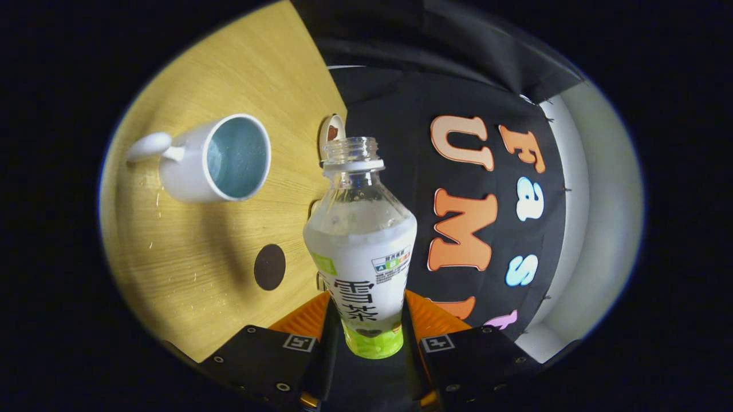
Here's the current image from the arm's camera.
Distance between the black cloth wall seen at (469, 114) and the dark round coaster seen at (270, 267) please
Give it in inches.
41.9 in
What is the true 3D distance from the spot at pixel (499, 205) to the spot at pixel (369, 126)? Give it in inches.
27.5 in
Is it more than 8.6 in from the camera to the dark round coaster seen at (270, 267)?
Yes
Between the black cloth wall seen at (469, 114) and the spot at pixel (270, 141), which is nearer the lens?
The spot at pixel (270, 141)
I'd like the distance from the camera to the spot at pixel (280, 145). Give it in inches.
14.3 in
